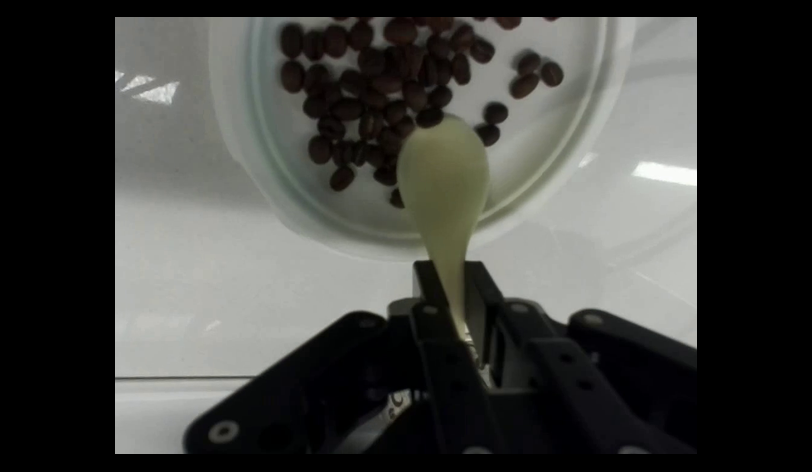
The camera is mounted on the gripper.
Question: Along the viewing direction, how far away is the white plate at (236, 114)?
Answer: 5.8 inches

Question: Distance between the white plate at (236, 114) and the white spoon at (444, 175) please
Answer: 3.1 inches

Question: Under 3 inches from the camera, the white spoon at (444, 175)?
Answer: no

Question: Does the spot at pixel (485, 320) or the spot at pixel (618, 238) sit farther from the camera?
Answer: the spot at pixel (618, 238)

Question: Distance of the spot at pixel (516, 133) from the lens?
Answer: 7.5 inches

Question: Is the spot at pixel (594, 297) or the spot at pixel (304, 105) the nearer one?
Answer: the spot at pixel (304, 105)

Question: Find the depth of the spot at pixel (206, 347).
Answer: 7.9 inches

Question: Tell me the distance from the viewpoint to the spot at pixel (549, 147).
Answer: 7.9 inches

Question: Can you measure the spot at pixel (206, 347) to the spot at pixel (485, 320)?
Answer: 5.3 inches

